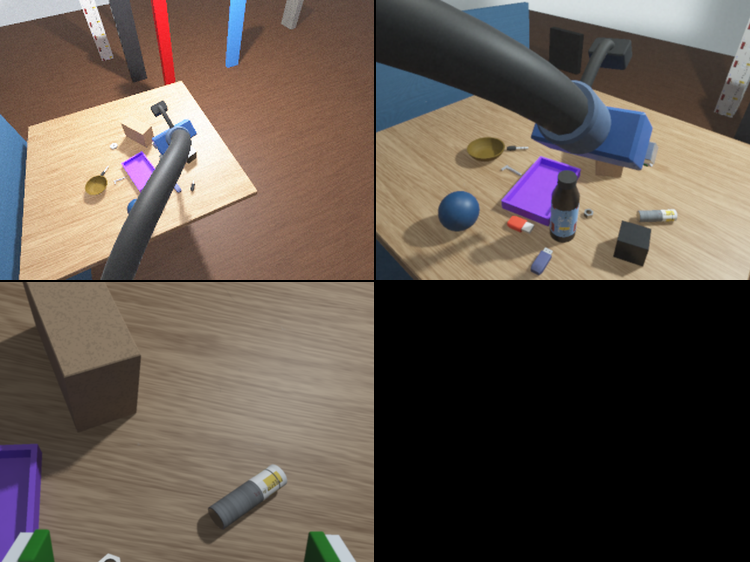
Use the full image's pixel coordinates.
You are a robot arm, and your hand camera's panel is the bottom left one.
Move the jaws to point at the nut: how far each way?
[1] left 5.3 cm, down 9.9 cm
[2] left 5.3 cm, up 9.9 cm
[3] right 5.3 cm, up 9.9 cm
[4] right 5.3 cm, down 9.9 cm

[1] left 5.3 cm, down 9.9 cm

my fingertips and the battery: how far apart?
[1] 11.4 cm
[2] 17.1 cm

[2] 17.1 cm

Say the move that gets the fingers lined up with the box seen at (x=86, y=347).
[1] left 6.4 cm, up 5.0 cm
[2] right 6.4 cm, down 5.0 cm
[3] right 6.4 cm, up 5.0 cm
[4] left 6.4 cm, down 5.0 cm

[1] left 6.4 cm, up 5.0 cm

How far forward is the nut, measured from the fingertips along where the gripper points?
[1] 18.7 cm
[2] 10.8 cm

[2] 10.8 cm

